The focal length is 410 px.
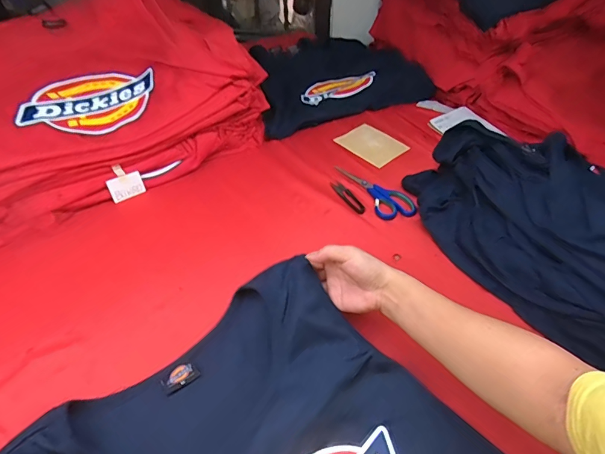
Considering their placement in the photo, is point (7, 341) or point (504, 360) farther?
point (7, 341)

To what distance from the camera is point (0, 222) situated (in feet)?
2.081

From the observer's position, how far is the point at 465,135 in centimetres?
68.3

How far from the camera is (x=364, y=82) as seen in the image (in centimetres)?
101.1

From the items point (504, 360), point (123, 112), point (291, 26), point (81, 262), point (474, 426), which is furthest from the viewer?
point (291, 26)

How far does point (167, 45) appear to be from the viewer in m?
0.761

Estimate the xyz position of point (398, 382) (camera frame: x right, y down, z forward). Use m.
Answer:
(0.111, 0.179, 0.463)

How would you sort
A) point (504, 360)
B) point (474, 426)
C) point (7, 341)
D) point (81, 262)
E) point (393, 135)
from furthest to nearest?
point (393, 135)
point (81, 262)
point (7, 341)
point (474, 426)
point (504, 360)

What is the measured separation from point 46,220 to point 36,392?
28.5cm

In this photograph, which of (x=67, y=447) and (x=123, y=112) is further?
(x=123, y=112)

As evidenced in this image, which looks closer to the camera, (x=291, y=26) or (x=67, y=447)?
(x=67, y=447)

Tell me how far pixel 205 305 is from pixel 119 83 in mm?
460

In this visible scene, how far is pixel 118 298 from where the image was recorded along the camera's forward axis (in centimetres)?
58.0

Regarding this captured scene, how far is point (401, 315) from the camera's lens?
18.60 inches

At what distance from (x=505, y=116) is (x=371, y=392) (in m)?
0.703

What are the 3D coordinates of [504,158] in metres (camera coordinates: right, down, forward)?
(0.329, -0.112, 0.642)

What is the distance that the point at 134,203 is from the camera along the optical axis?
28.39 inches

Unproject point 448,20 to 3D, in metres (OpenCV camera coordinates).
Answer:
(0.350, -0.495, 0.958)

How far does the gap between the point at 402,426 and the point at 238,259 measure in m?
0.333

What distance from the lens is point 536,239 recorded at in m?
0.561

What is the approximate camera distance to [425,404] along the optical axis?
452 mm

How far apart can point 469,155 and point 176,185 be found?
51.9 centimetres

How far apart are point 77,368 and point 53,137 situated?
1.182 feet
